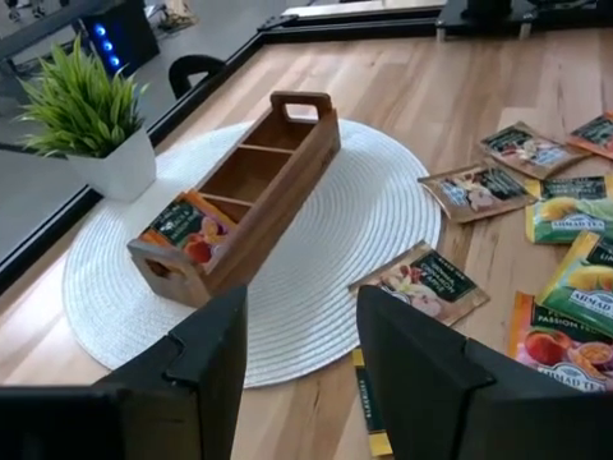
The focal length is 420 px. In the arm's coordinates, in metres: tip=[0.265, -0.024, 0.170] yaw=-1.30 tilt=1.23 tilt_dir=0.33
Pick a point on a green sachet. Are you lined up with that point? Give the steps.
Green sachet: pixel (580, 205)
Where the gripper would land if lowered vertically: below the image
Gap right in the image ≈ 0.209 m
Gap up in the image ≈ 0.189 m
Image right, in the arm's axes = (cos(yaw), sin(yaw)) = (cos(-1.30), sin(-1.30)) = (0.267, -0.964)
Image up, in the arm's axes = (-sin(yaw), cos(yaw)) = (0.964, 0.267)
Move = gap right · image right + gap up · image up = 0.209 · (0.267, -0.964) + 0.189 · (0.964, 0.267) = (0.238, -0.151) m
Goal = tip + move = (0.265, -0.024) + (0.238, -0.151) = (0.503, -0.175) m
Length of the move = √(0.238² + (-0.151)²) = 0.282 m
Lined up (within 0.02 m)? 0.282 ≥ 0.02, so no
